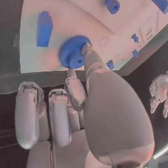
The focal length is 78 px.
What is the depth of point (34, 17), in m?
0.06
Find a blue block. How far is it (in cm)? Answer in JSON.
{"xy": [44, 28], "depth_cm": 5.4}
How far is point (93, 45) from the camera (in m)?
0.15
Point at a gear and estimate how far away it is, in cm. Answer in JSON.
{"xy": [73, 51], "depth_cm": 11.5}
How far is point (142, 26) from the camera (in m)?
0.16
